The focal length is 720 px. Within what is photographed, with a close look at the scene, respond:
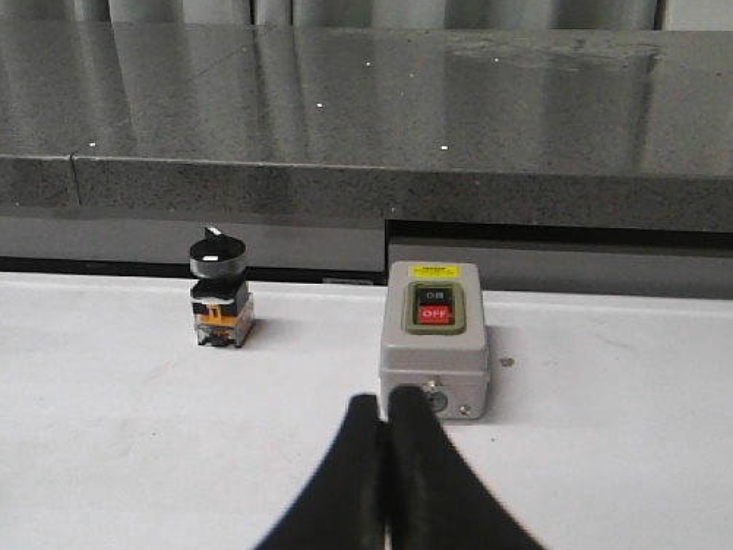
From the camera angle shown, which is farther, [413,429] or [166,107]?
[166,107]

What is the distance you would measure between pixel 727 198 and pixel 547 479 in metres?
0.237

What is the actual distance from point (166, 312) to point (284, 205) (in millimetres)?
110

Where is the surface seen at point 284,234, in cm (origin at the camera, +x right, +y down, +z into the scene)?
(-6.1, -3.0, 53.9)

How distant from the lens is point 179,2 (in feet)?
3.579

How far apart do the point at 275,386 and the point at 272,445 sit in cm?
5.0

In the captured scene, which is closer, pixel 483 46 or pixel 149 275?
pixel 149 275

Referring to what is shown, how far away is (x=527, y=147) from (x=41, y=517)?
38.8 centimetres

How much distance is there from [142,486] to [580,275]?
12.94 inches

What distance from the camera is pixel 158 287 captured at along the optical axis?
53.5 cm

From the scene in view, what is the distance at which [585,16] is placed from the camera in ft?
3.467

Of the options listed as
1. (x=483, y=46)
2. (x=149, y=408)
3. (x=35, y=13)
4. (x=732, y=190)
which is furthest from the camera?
(x=35, y=13)

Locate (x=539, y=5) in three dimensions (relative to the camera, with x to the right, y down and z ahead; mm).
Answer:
(252, -394, 1039)

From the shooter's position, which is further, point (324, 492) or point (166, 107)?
point (166, 107)

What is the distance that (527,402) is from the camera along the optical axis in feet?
1.356

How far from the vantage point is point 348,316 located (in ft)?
1.633

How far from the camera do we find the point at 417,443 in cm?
9.3

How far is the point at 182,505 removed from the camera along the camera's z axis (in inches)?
13.75

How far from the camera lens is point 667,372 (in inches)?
17.23

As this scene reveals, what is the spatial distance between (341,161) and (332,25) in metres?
0.671

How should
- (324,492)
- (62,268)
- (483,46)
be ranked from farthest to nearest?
(483,46)
(62,268)
(324,492)

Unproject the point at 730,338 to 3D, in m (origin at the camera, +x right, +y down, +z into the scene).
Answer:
(0.237, 0.041, 0.470)

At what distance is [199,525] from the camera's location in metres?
0.338
